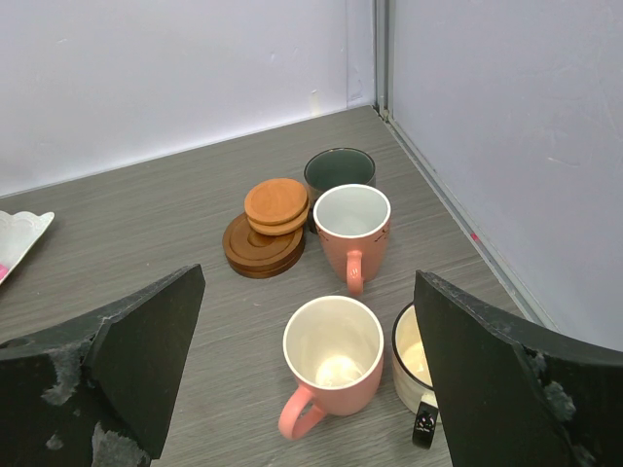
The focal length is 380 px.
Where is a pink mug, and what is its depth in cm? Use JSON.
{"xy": [334, 335], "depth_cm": 35.7}
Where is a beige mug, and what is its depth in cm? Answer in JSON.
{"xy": [410, 341], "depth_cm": 36.0}
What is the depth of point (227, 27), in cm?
62.4
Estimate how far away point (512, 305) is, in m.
0.421
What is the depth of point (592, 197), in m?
0.339
